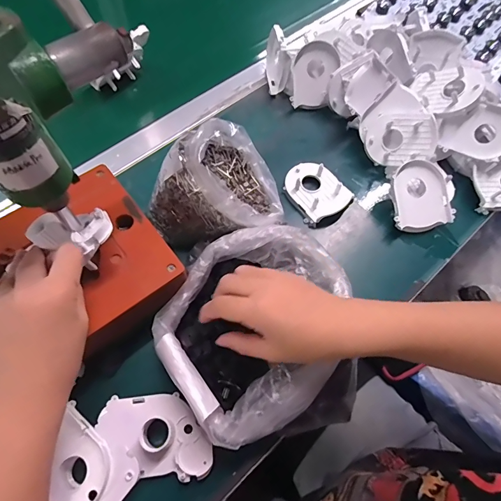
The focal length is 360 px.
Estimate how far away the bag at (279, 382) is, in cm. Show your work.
Edges: (238, 230), (238, 449)
Physical size ≈ 21.1 cm
Size in the image = 449 - 230 = 219 px
Depth = focal length × physical size / size in the image = 360 × 21.1 / 219 = 34.7 cm
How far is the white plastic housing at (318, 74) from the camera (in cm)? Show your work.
Edges: (324, 40), (301, 107)
Physical size ≈ 9.5 cm
Size in the image = √((324 - 301)² + (107 - 40)²) = 71 px
Depth = focal length × physical size / size in the image = 360 × 9.5 / 71 = 48.2 cm
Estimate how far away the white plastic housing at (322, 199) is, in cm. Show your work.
Edges: (299, 163), (333, 215)
Physical size ≈ 7.7 cm
Size in the image = √((333 - 299)² + (215 - 163)²) = 62 px
Depth = focal length × physical size / size in the image = 360 × 7.7 / 62 = 44.7 cm
